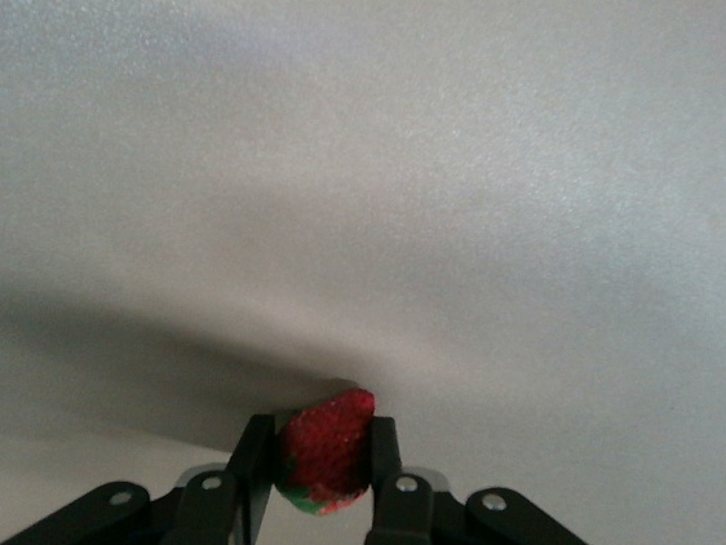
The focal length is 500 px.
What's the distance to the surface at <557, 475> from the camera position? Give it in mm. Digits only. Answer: 182
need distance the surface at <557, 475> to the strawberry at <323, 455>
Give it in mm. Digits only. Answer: 94
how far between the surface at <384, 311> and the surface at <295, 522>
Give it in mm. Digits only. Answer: 84
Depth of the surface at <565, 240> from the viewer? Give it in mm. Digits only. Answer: 155
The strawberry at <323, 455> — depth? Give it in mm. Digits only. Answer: 142
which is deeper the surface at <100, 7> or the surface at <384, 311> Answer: surface at <384, 311>
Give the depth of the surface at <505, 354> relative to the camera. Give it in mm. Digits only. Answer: 165
